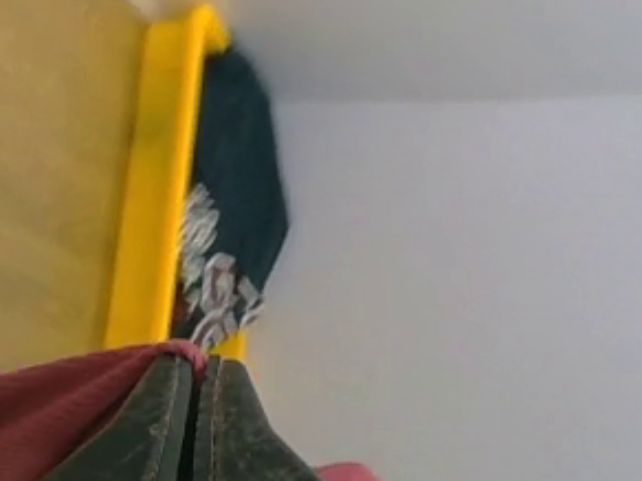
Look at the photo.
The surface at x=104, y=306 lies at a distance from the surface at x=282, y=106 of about 39.5cm.
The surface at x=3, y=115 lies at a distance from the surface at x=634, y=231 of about 65.4cm.
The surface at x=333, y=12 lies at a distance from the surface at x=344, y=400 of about 40.9cm.
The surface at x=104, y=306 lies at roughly 75.5cm from the camera.
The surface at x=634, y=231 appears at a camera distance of 93.6cm.
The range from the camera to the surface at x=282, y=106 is 104.8cm.
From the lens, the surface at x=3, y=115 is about 58.9cm away.
